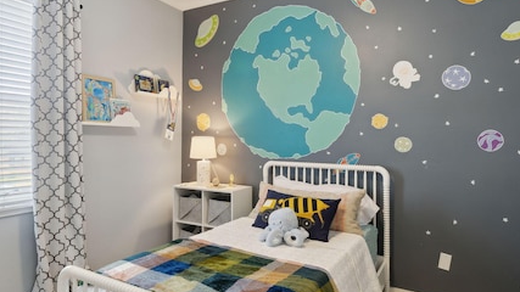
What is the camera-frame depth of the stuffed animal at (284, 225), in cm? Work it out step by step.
Edge pixels: (261, 233), (308, 233)
True size parallel to the image plane ≈ 29.9 cm
Apparent size = 308 - 261 = 47 px
Focal length ≈ 340 px
Distance = focal length × true size / apparent size = 340 × 29.9 / 47 = 216.3 cm
